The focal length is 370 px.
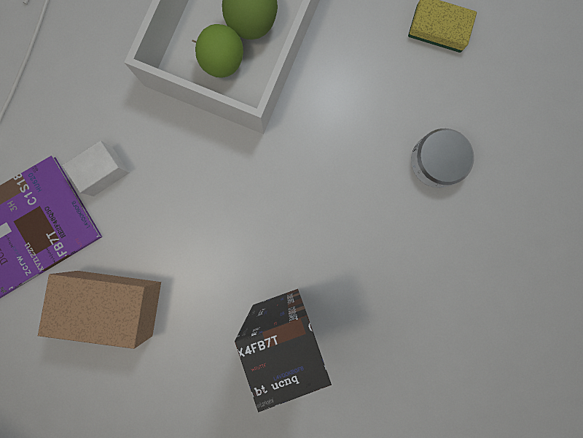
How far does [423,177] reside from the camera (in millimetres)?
558

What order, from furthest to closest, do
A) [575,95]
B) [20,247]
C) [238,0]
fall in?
[575,95] → [20,247] → [238,0]

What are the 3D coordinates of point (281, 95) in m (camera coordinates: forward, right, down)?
(0.586, -0.015, -0.193)

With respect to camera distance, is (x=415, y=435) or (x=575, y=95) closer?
(x=415, y=435)

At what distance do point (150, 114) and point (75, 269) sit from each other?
25.9cm

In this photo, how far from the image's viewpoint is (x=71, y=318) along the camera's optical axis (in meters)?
0.49

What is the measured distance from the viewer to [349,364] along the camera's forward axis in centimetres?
55.9

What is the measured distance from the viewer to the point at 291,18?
1.944 feet

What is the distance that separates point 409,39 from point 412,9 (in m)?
0.05

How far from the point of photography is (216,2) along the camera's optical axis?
591mm

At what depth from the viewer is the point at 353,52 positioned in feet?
1.95

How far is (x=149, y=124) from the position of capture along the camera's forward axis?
578mm

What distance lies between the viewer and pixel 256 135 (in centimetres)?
58.1

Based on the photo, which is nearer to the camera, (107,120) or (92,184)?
(92,184)

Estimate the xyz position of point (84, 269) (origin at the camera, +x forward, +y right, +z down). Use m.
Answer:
(0.560, -0.310, 0.075)

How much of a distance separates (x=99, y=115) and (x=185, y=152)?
0.14m

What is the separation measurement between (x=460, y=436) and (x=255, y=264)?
0.40 meters
